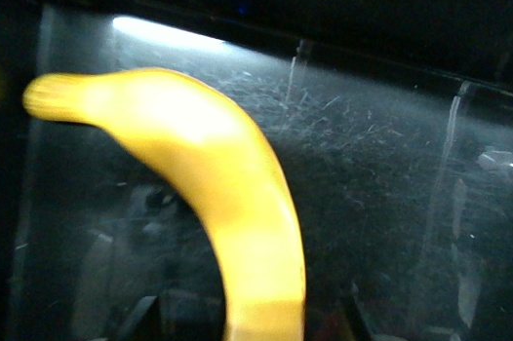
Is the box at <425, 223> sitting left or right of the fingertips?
right

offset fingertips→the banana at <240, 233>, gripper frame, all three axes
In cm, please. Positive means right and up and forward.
(-0.2, 4.0, -2.1)

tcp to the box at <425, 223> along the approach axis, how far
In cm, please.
2.5

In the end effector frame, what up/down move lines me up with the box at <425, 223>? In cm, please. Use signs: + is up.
3.3

